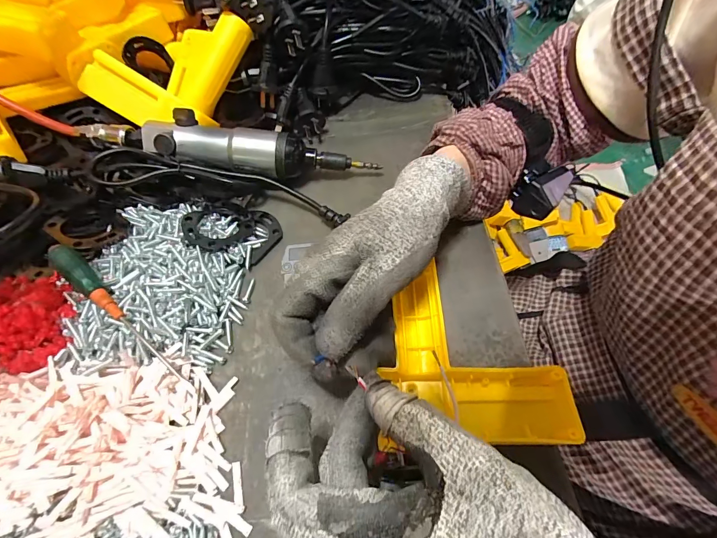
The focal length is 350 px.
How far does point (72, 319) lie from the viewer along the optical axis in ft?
0.794

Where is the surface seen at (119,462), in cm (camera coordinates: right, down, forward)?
(-14.5, 11.7, 21.0)

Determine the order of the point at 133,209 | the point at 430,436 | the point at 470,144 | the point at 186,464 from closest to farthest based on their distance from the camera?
the point at 430,436 → the point at 186,464 → the point at 470,144 → the point at 133,209

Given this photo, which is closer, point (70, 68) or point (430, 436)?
point (430, 436)

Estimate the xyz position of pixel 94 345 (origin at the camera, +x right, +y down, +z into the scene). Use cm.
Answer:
(-18.0, 5.2, 23.6)

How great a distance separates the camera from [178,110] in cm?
31.7

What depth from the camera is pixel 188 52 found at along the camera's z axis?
13.93 inches

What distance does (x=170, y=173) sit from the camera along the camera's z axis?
0.983 feet

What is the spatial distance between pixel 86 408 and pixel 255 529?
0.426ft

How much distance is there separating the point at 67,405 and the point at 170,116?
0.259 m

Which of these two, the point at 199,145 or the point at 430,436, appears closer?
the point at 430,436

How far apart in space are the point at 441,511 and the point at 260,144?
0.303m

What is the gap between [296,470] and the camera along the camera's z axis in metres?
0.142

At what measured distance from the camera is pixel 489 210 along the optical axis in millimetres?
296

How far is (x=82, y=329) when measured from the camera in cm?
24.1

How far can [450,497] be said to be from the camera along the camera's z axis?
0.413 feet

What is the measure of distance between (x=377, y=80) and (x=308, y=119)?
10.7 cm

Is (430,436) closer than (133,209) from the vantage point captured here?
Yes

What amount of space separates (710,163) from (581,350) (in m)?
0.221

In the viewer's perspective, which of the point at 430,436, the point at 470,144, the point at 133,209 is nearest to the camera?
the point at 430,436

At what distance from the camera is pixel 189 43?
0.355m

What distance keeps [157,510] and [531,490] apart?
0.204 meters

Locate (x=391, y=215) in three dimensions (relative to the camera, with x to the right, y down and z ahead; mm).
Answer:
(20, -32, 206)
